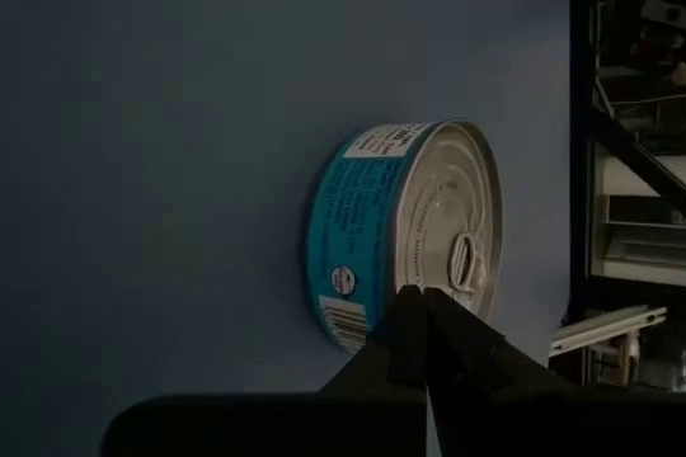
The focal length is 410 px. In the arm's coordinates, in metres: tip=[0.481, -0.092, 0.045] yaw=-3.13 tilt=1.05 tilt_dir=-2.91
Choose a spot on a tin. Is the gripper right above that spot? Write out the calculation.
Tin: pixel (405, 229)
Where the gripper would land: (354, 291)
Gap right in the picture ≈ 0.007 m
Gap up in the picture ≈ 0.018 m
Picture right, in the arm's axes = (cos(yaw), sin(yaw)) = (cos(-3.13), sin(-3.13)) = (-1.000, -0.012)
Picture up, in the arm's axes = (-sin(yaw), cos(yaw)) = (0.012, -1.000)
Move = gap right × picture right + gap up × picture up = 0.007 × (-1.000, -0.012) + 0.018 × (0.012, -1.000) = (-0.007, -0.018) m
Target = tip + move = (0.481, -0.092) + (-0.007, -0.018) = (0.474, -0.110) m
Length of the move = √((-0.007)² + (-0.018)²) = 0.019 m
Lined up (within 0.02 m)? 0.019 < 0.02, so yes
